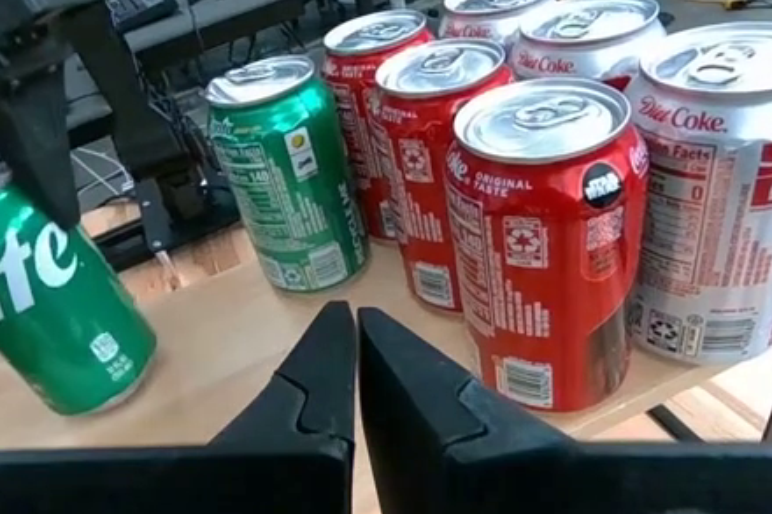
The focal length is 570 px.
If a pan meant to centre the silver can at <723, 176> went the right way but far too far, which edge of the view would the silver can at <723, 176> drift toward, right or left?
=> left
If you sort the silver can at <723, 176> and the green can at <279, 176> by x ascending, which is at index 0, the silver can at <723, 176> or the green can at <279, 176>?
=> the green can
If you set aside whichever of the green can at <279, 176> and the silver can at <723, 176> is farther from the camera, is the green can at <279, 176> what remains?
=> no
